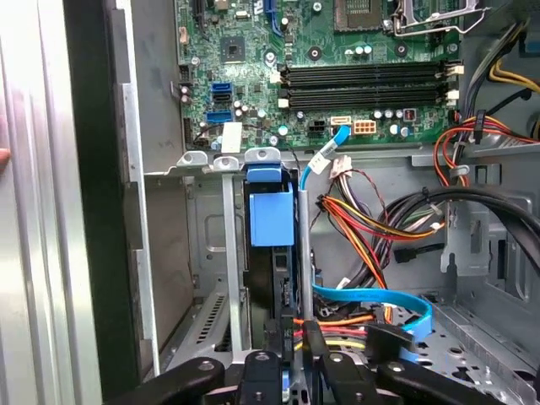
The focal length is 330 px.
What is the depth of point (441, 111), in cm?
29.4
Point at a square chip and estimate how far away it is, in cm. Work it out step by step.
Position in the image: (233, 45)
Edge pixels: (232, 36), (232, 62)
Apparent size = 62 − 36 = 26 px
Real size ≈ 2.2 cm
Distance from the camera = focal length × real size / apparent size = 330 × 2.2 / 26 = 27.9 cm
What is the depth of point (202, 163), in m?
0.161
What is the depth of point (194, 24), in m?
0.291
